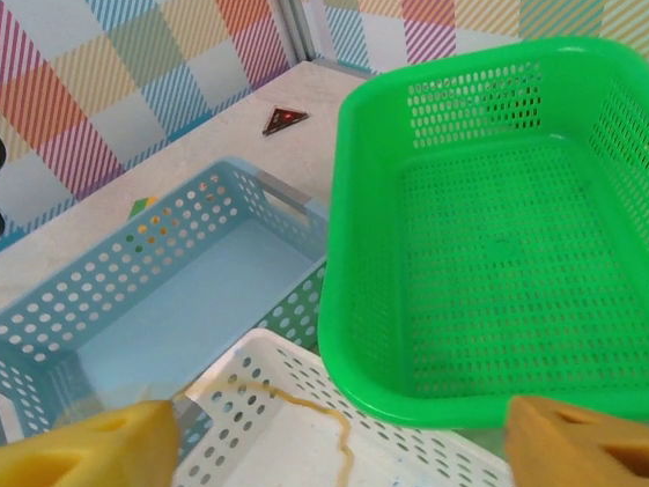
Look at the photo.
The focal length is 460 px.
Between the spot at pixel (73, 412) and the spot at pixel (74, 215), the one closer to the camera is the spot at pixel (73, 412).
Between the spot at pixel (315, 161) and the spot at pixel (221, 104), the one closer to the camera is the spot at pixel (315, 161).
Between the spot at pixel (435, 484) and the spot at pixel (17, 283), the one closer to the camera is the spot at pixel (435, 484).
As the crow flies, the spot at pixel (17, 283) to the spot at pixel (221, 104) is 0.426m.
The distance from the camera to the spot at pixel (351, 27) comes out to 0.709m.
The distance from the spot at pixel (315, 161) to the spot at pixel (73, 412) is 0.374m.
